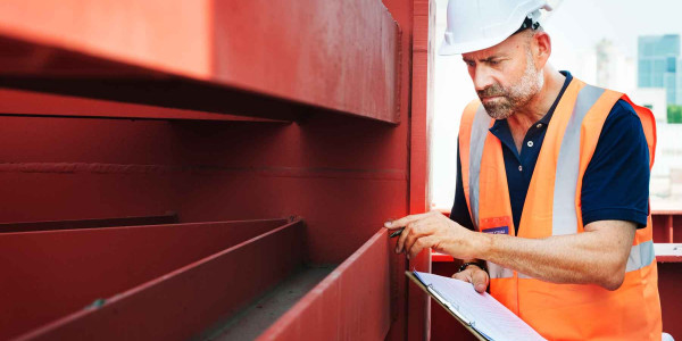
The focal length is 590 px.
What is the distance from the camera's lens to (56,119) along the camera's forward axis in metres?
3.24

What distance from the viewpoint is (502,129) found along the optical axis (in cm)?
268

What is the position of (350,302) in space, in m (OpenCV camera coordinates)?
(0.03, 0.40, 1.78)

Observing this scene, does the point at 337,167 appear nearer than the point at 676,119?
Yes

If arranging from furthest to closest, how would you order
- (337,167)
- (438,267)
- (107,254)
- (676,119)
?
(676,119)
(438,267)
(337,167)
(107,254)

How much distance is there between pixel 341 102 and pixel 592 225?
42.1 inches

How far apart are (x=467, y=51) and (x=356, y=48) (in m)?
0.65

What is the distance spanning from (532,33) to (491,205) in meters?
0.76

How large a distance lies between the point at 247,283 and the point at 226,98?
0.79 m

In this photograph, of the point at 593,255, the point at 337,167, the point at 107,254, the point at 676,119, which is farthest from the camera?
the point at 676,119

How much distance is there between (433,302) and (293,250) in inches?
47.9

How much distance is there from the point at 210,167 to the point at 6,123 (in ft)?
3.84

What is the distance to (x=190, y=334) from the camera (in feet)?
6.10

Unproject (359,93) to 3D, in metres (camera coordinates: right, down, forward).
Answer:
(0.07, -0.27, 2.11)

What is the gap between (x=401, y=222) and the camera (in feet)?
7.74

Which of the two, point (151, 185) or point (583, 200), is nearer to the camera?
point (583, 200)

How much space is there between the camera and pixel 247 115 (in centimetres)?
251

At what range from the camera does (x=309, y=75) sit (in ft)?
5.18

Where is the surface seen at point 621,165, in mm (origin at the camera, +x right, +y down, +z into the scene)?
(1047, -19, 2201)

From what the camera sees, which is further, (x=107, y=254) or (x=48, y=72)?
(x=107, y=254)

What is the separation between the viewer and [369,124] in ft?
9.82

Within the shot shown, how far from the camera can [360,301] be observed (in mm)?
1955

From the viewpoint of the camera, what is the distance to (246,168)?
312 centimetres
